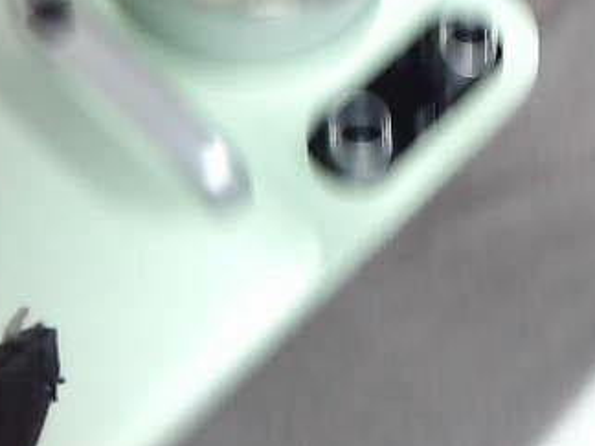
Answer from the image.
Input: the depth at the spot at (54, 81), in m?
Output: The z-distance from the camera to the spot at (54, 81) is 0.396 m.
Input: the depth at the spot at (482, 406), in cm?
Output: The spot at (482, 406) lies at roughly 46.1 cm from the camera.
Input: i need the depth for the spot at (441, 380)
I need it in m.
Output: The range from the camera to the spot at (441, 380) is 0.463 m.
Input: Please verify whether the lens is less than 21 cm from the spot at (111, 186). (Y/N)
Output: N.
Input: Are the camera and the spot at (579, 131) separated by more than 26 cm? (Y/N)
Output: Y.
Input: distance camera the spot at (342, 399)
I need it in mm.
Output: In this image, the depth of the spot at (342, 399) is roughly 458 mm.
